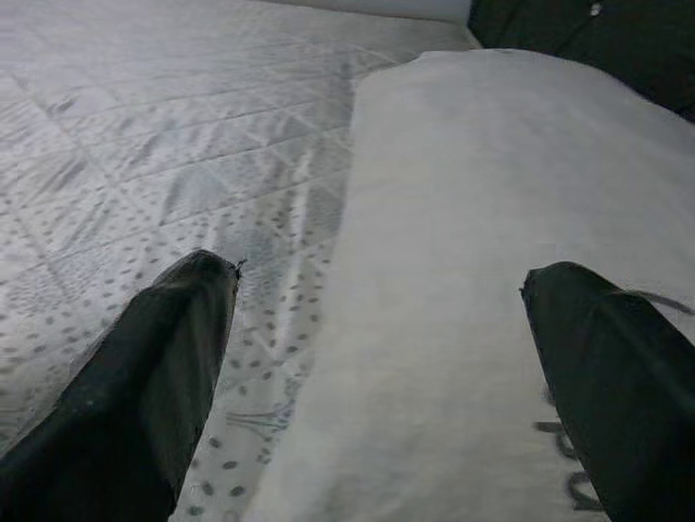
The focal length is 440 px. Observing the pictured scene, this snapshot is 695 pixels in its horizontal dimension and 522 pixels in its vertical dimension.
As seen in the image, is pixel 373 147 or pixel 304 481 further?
pixel 373 147

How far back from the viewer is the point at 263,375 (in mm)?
325

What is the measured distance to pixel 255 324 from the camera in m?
0.361

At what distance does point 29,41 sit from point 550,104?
92.2 cm

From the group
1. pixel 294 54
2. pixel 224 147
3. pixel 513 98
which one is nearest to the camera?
pixel 513 98

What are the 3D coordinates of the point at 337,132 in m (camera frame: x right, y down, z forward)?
(-0.016, -0.186, 0.656)

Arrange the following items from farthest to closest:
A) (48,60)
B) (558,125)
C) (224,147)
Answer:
(48,60), (224,147), (558,125)

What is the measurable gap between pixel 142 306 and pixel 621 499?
0.083 m

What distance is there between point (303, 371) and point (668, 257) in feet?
0.782

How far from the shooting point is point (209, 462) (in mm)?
273

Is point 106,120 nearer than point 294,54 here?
Yes

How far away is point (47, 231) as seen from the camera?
419 millimetres

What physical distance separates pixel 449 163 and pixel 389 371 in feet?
0.521

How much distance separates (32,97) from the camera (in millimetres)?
637

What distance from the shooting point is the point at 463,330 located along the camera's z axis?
0.200 metres

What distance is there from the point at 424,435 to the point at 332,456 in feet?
0.135

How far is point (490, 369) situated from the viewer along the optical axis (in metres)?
0.187

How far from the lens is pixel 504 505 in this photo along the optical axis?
16.9cm

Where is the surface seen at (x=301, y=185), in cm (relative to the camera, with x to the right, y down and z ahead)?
(-5.6, -8.6, 53.2)

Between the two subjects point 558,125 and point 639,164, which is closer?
point 639,164

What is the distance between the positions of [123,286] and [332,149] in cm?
34.0

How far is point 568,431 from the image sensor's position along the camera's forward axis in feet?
0.281

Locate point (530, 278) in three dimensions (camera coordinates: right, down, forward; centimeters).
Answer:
(4.4, 0.5, 10.6)
